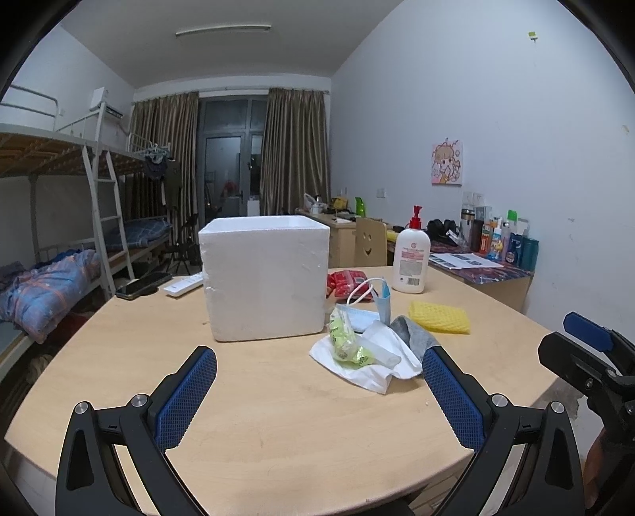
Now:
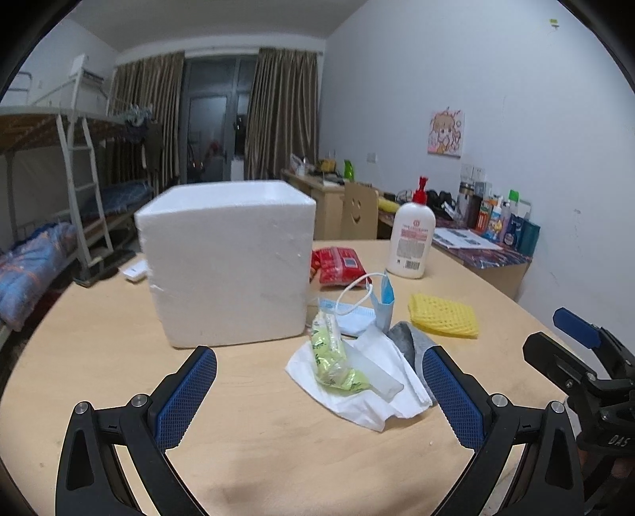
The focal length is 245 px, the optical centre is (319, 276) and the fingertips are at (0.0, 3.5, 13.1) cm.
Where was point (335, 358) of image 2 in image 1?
[347, 336]
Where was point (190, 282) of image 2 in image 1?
[238, 285]
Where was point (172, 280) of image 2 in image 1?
[225, 283]
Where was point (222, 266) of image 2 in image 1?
[263, 274]
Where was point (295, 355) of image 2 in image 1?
[316, 344]
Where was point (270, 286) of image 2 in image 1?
[298, 290]
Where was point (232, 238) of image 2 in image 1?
[272, 253]
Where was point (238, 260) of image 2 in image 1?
[275, 269]
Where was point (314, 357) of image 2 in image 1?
[331, 343]
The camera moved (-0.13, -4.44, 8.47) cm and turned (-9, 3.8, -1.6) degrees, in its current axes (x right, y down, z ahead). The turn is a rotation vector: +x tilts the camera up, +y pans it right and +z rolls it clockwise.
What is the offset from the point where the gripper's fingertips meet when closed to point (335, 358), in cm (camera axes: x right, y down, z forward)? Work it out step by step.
Match in image 1: (347, 336)
Lens distortion: small
With the camera's turn undone = (347, 336) rotated by (9, -3.8, 1.6) degrees = (329, 297)
Parallax in y = 297 - 358 = -61 px
Pixels from centre = 297 - 276 = 21 px
Depth = (focal length * move down - pixels from centre * move ahead) / parallax = (245 * (-4.44) - 21 * 8.47) / (-61) = (-1087.8 - 177.87) / (-61) = -1265.67 / (-61) = 20.7 cm
Right of the camera: about 1.4 cm
Down from the camera: about 7.3 cm
From the fingertips = (right, down, depth) - fingertips = (1.4, 7.3, 20.7) - (0.0, 3.5, 13.1) = (1.4, 3.8, 7.6) cm
Between the fingers? no
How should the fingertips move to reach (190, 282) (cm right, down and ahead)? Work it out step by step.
Match in image 1: (238, 285)
Lens distortion: significant, but it mostly cancels in the depth
With the camera's turn undone = (238, 285) rotated by (9, -3.8, 1.6) degrees = (219, 244)
Parallax in y = 244 - 282 = -38 px
Pixels from centre = 244 - 276 = -32 px
Depth = (focal length * move down - pixels from centre * move ahead) / parallax = (245 * (-4.44) - (-32) * 8.47) / (-38) = (-1087.8 - (-271.04)) / (-38) = -816.76 / (-38) = 21.5 cm
Right of the camera: about -12.5 cm
Down from the camera: about 0.5 cm
From the fingertips = (right, down, depth) - fingertips = (-12.5, 0.5, 21.5) - (0.0, 3.5, 13.1) = (-12.5, -3.0, 8.4) cm
Between the fingers? no
